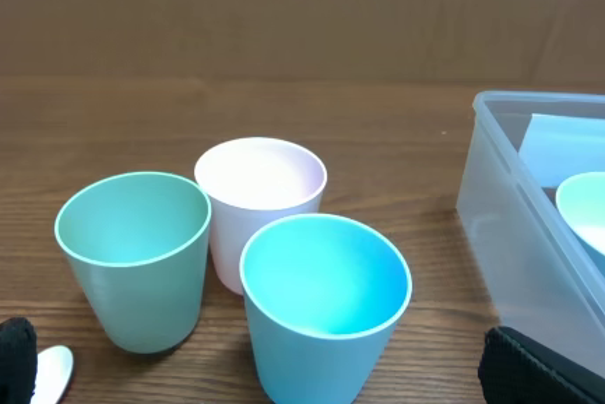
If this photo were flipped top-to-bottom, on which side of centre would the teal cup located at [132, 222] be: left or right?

left

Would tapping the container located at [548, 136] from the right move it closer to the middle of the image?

yes

